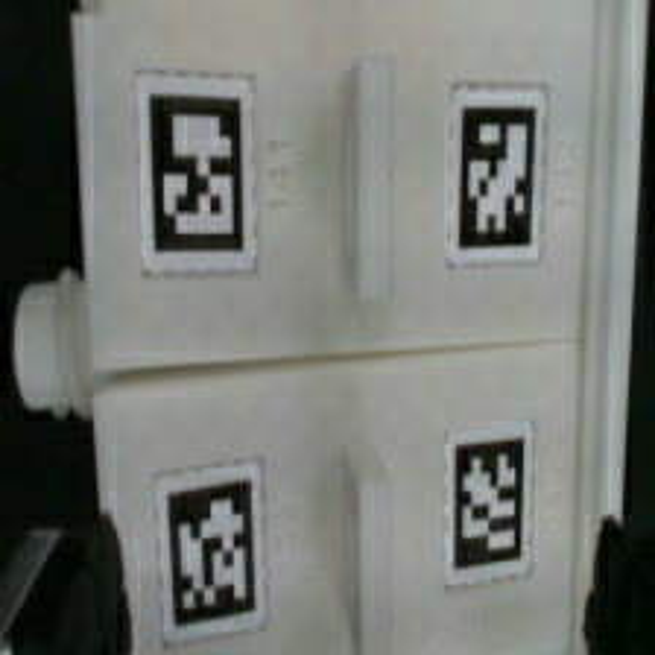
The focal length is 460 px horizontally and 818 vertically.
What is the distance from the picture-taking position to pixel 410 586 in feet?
0.404

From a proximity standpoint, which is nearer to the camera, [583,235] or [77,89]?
[77,89]

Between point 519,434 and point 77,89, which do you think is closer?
point 77,89

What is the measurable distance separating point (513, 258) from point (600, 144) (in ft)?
0.089

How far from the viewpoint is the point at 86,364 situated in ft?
0.397

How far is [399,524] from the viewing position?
0.397 ft

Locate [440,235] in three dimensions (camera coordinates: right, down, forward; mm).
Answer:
(27, -12, 115)

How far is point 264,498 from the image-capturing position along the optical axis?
0.114 meters

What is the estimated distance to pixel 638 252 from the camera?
0.183m

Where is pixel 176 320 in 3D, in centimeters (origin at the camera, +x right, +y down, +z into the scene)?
(-3.6, 0.0, 10.7)

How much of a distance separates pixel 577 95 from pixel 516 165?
0.73 inches

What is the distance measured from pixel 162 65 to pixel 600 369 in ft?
0.383

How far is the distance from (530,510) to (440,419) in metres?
0.031

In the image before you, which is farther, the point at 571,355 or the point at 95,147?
the point at 571,355

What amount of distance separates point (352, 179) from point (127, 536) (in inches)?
2.78

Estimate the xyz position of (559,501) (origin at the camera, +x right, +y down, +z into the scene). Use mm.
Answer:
(63, 28, 128)

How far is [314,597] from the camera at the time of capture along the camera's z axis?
4.67 inches

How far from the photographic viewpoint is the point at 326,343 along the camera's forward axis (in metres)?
0.113

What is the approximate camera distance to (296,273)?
11.0 centimetres

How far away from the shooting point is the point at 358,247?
3.72 inches
